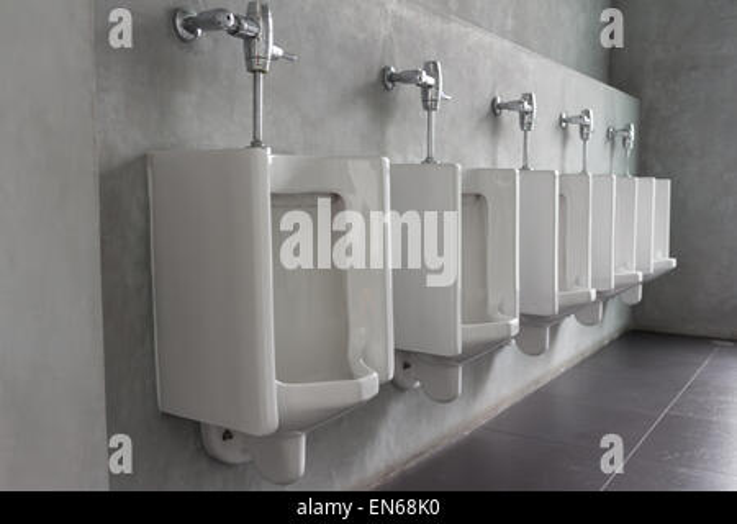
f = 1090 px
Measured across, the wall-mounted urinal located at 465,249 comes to thirty-three centimetres.
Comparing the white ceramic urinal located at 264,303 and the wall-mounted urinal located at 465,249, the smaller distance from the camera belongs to the white ceramic urinal.
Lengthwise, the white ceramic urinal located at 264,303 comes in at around seventy-six centimetres.
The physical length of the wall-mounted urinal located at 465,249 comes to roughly ninety-five centimetres.
